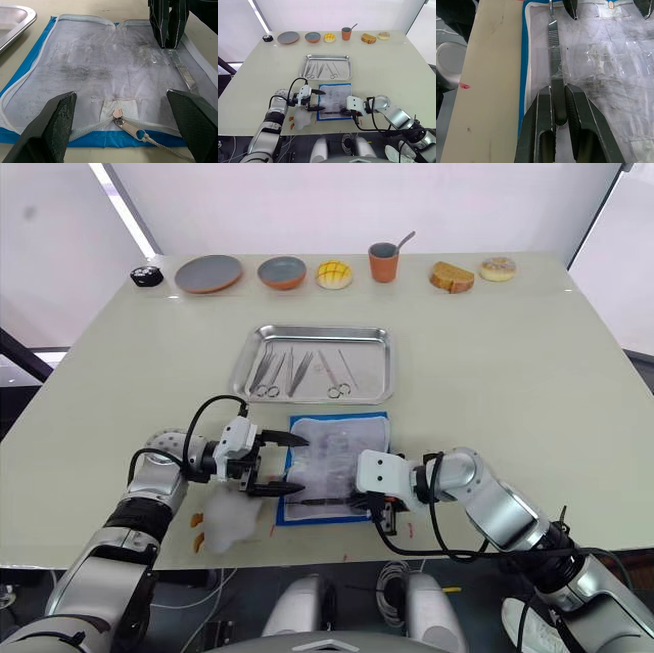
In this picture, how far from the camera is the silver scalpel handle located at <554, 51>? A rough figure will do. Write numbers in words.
Eleven centimetres
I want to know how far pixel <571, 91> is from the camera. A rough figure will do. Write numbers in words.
Nine centimetres
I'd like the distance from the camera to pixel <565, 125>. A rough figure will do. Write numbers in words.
Nine centimetres
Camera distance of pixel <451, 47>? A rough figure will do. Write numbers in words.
Twenty-seven centimetres
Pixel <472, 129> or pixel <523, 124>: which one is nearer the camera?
Pixel <523, 124>
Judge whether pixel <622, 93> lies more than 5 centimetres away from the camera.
Yes
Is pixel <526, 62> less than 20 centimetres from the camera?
Yes
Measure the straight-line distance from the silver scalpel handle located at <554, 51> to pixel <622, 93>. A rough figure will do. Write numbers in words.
Six centimetres
